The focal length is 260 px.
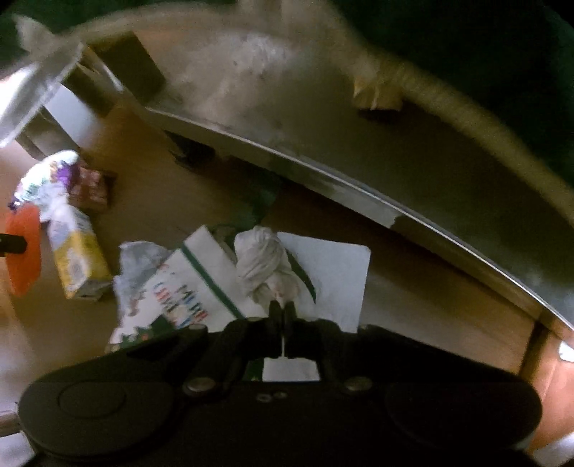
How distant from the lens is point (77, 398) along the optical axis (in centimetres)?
3.9

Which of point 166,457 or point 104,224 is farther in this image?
point 104,224

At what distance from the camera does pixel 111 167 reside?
266 millimetres

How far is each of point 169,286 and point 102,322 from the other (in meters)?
0.137

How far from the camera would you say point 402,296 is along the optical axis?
218mm

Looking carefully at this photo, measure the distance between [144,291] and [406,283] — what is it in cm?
21.4

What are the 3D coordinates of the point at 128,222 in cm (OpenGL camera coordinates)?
(-16.1, 2.3, -24.8)

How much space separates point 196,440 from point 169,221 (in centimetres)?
23.1

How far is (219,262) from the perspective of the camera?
177 millimetres

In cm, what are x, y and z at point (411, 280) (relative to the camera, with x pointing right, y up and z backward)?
(11.6, -3.3, -22.0)

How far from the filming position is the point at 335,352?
7.4 cm

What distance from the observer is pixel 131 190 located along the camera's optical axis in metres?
0.255

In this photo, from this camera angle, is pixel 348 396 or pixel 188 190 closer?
pixel 348 396

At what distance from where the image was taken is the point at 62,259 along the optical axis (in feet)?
0.648

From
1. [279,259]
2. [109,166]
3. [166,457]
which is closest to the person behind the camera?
[166,457]

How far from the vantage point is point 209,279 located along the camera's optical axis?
0.173 meters

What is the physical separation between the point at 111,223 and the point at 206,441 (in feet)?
0.921

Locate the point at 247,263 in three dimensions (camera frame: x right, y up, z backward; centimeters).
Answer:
(-2.0, -1.1, -15.2)

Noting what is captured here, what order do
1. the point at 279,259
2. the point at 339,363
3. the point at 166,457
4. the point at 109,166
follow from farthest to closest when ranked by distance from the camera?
1. the point at 109,166
2. the point at 279,259
3. the point at 339,363
4. the point at 166,457

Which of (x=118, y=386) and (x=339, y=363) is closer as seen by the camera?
(x=118, y=386)

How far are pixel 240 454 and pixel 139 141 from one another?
12.77 inches

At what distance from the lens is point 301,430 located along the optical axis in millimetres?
40

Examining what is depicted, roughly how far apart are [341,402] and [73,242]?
0.881 feet
